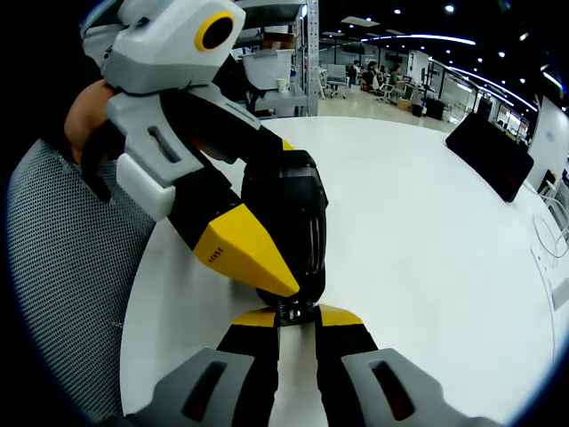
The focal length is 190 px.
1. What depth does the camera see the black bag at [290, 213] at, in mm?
89 millimetres.
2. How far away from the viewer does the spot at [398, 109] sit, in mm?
2904 millimetres.
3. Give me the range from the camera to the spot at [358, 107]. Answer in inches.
109 inches.
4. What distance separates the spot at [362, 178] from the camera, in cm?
23 centimetres.
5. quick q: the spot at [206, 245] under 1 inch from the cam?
No.
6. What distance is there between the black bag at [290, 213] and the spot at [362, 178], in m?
0.17 metres.
